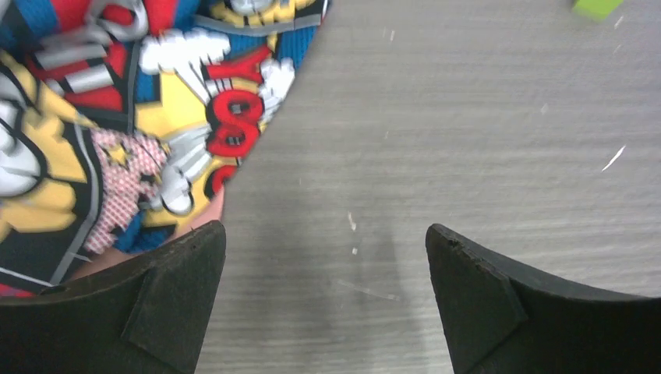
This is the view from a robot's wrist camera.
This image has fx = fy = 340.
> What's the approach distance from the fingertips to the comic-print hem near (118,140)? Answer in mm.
53 millimeters
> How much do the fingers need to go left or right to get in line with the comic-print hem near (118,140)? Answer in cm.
Left 11.1 centimeters
